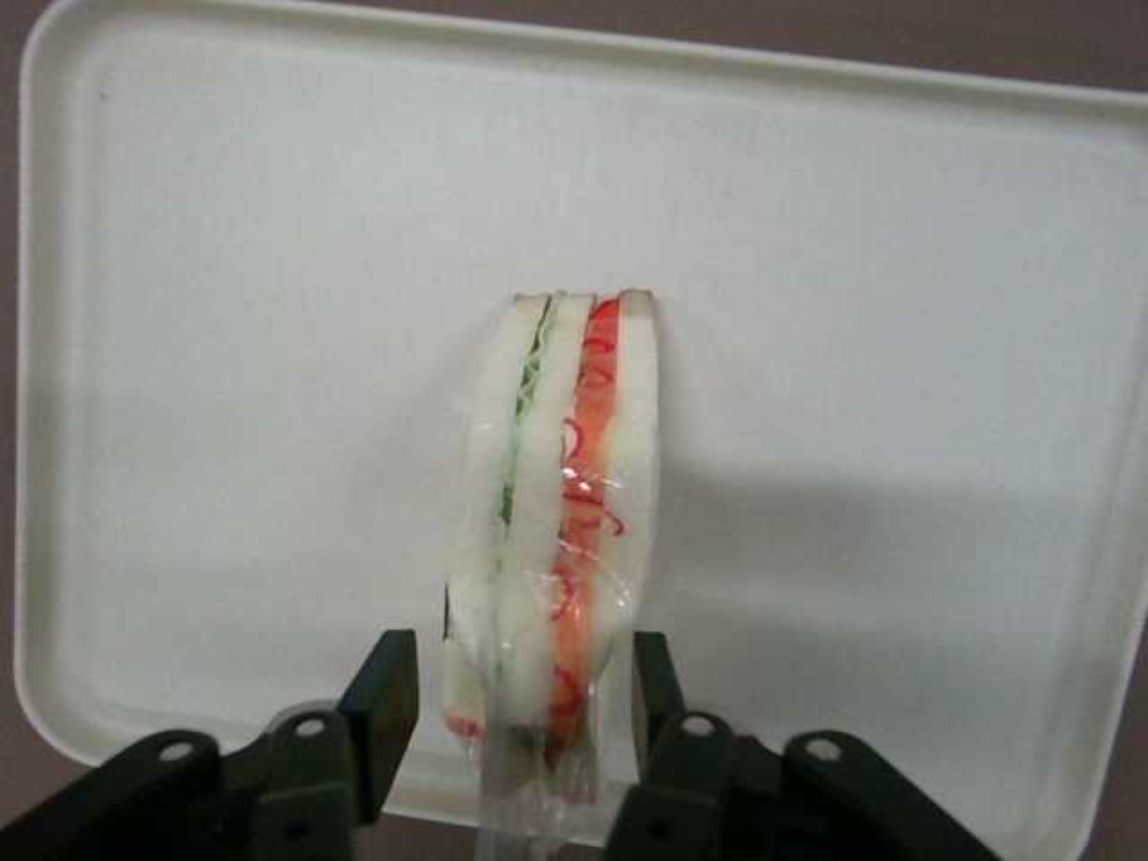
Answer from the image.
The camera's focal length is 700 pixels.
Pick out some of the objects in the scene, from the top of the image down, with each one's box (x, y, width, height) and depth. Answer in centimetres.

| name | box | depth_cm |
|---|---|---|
| white plastic tray | [16, 0, 1132, 861] | 23.2 |
| wrapped sandwich | [445, 291, 213, 554] | 15.7 |

